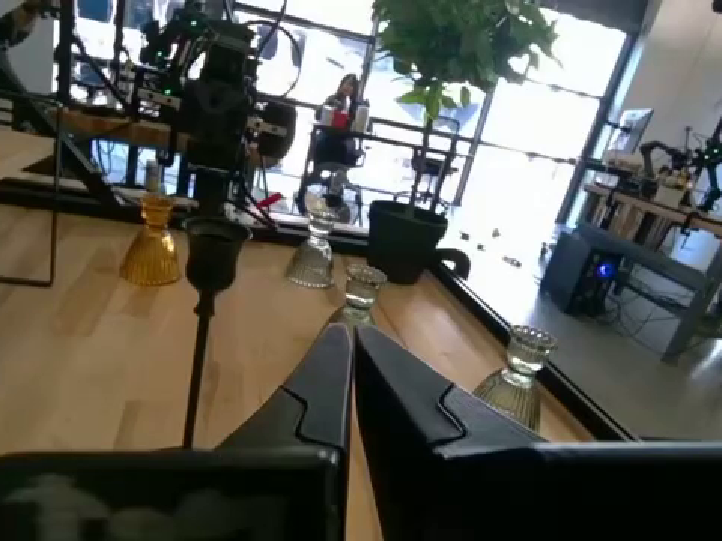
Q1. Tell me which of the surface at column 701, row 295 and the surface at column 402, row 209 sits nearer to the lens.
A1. surface at column 402, row 209

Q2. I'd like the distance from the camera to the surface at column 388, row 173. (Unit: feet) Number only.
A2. 14.9

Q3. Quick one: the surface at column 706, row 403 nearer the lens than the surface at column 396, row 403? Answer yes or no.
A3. no

